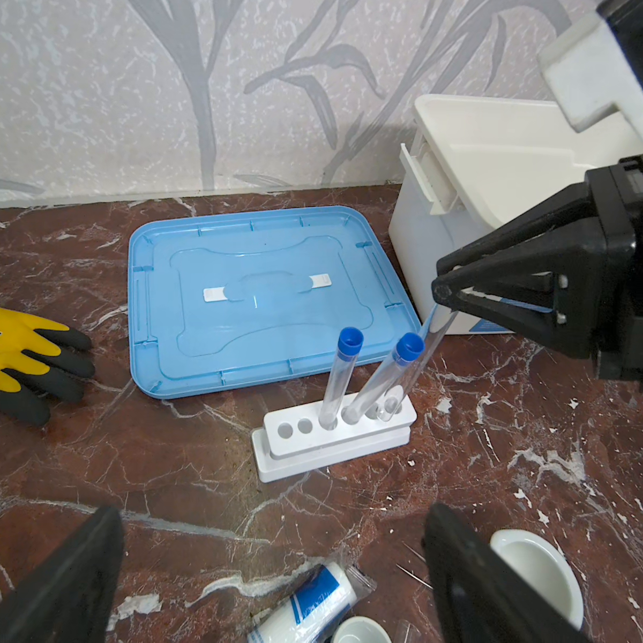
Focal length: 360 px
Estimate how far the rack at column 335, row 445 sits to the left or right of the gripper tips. right by 6 cm
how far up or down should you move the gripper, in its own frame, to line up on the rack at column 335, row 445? down by 15 cm
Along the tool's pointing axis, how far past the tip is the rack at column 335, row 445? about 18 cm
